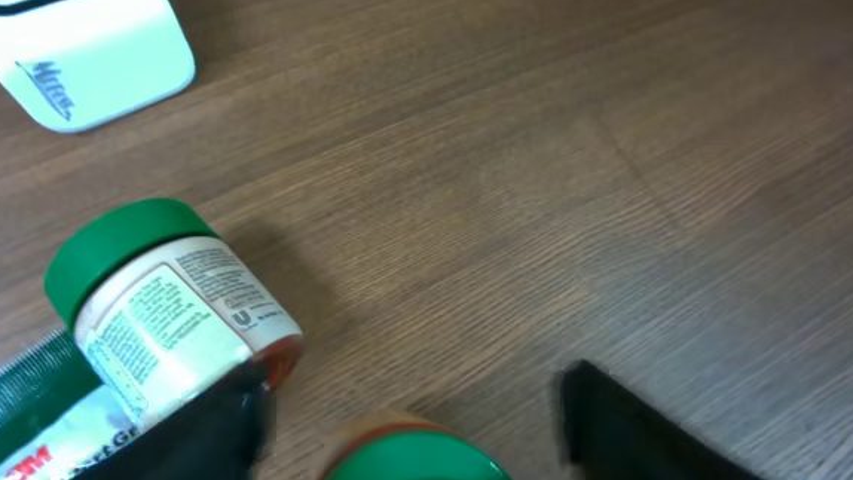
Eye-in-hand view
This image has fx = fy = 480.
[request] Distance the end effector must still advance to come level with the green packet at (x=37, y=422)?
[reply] Approximately 0.066 m
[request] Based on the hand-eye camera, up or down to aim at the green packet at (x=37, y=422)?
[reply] Down
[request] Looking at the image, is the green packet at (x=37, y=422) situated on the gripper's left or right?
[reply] Left
